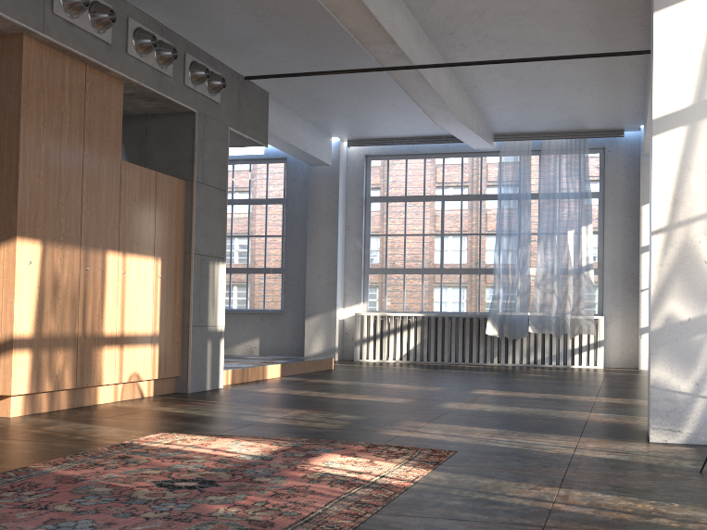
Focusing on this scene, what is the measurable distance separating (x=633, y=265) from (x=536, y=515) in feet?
36.8

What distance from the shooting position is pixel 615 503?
3197mm

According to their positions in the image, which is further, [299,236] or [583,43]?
[299,236]

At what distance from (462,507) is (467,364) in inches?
428

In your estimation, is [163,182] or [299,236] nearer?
[163,182]

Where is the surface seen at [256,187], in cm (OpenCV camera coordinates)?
(-181, -145, 1574)

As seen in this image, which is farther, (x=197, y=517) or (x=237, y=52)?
(x=237, y=52)

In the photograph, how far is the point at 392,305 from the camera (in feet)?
48.3

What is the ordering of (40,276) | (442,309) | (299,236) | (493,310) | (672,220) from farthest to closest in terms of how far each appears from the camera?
(299,236)
(442,309)
(493,310)
(40,276)
(672,220)

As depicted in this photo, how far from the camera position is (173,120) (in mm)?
8243

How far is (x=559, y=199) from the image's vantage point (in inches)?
540

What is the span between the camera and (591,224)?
44.2ft

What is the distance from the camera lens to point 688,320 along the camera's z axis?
4.87m

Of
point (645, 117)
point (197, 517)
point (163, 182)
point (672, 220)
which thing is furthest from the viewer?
point (645, 117)

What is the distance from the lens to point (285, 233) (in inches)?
611

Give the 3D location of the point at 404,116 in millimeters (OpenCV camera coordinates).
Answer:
(813, -2352, 13070)

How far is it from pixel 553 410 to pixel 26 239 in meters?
4.27

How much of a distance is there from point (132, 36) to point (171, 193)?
4.81 ft

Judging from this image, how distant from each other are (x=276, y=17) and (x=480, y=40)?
2.31 meters

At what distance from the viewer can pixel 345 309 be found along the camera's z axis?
49.3ft

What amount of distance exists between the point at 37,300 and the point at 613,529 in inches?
185

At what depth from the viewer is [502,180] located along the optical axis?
1399cm

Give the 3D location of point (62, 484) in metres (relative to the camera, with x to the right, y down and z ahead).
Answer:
(-1.22, 0.93, 3.55)
